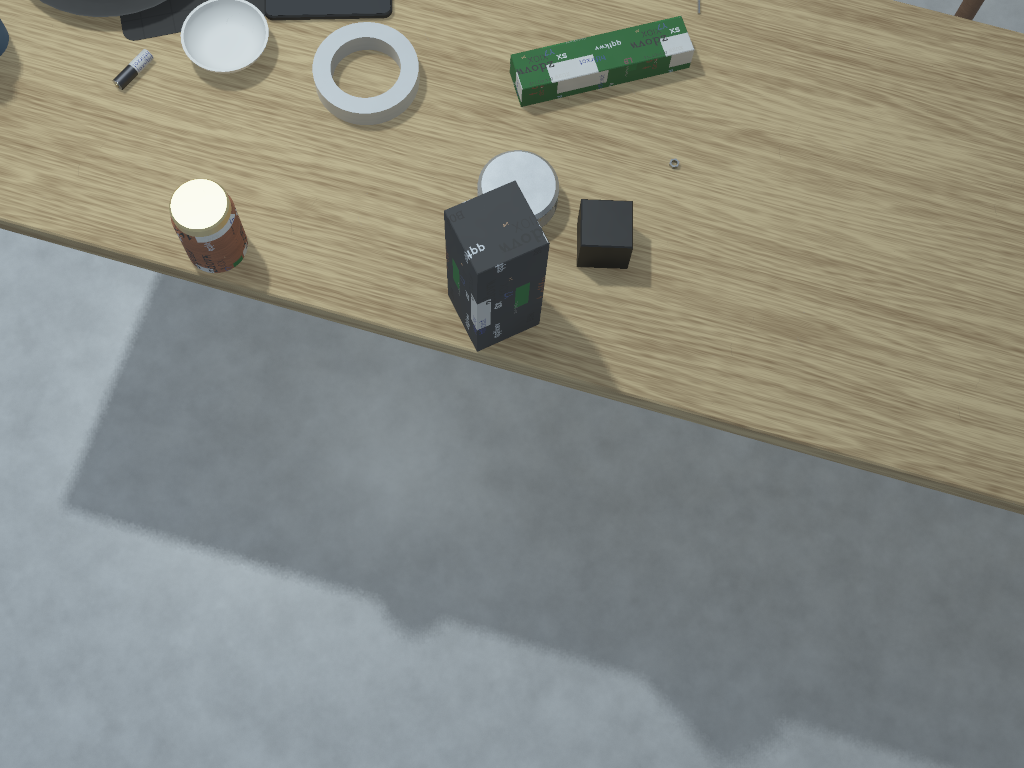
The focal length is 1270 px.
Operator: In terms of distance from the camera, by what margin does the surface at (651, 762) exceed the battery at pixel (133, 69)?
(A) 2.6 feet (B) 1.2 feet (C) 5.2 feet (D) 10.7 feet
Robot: B
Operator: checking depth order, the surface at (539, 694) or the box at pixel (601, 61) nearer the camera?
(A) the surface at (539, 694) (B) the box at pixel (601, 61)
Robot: B
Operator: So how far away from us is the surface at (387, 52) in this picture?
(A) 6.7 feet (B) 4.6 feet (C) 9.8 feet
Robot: B
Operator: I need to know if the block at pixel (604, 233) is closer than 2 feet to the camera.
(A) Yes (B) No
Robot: B
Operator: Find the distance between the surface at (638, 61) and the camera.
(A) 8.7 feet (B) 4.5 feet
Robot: B
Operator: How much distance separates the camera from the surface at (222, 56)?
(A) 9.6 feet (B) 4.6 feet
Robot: B
